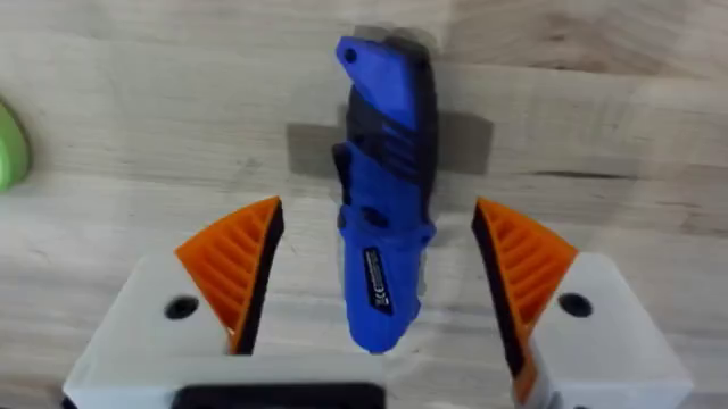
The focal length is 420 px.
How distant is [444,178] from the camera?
252 millimetres

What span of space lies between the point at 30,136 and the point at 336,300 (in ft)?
0.760

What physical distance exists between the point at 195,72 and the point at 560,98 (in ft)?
0.661

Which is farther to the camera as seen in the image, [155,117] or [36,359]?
[36,359]

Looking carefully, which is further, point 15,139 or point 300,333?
point 300,333

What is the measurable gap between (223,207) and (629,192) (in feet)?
0.833

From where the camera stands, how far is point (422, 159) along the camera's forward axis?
21.1 centimetres

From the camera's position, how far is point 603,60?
0.210 metres

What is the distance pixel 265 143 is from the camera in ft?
0.832

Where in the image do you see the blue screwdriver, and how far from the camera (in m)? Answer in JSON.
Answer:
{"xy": [381, 193], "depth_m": 0.218}

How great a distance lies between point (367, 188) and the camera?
21.8 cm

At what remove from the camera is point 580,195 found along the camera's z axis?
248 millimetres

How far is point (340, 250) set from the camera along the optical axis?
289mm

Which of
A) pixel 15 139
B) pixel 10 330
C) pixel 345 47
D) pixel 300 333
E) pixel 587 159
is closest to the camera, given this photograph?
pixel 345 47

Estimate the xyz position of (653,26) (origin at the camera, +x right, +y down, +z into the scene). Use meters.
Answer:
(0.137, -0.083, 0.200)

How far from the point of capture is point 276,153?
256 millimetres

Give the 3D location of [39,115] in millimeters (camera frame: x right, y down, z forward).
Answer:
(-207, -52, 260)

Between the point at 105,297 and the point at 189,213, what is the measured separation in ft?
0.422
